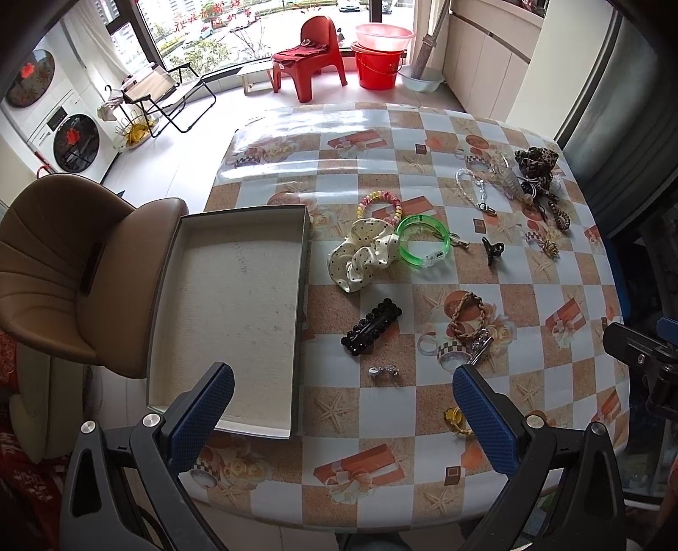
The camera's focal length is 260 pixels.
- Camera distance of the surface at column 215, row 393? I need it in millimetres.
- About 94 mm.
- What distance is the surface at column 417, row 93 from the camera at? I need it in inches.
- About 53.6 in.
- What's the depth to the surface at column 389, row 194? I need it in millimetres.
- About 373 mm.
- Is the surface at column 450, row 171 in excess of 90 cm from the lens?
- No.
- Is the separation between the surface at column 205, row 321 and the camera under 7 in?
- No.
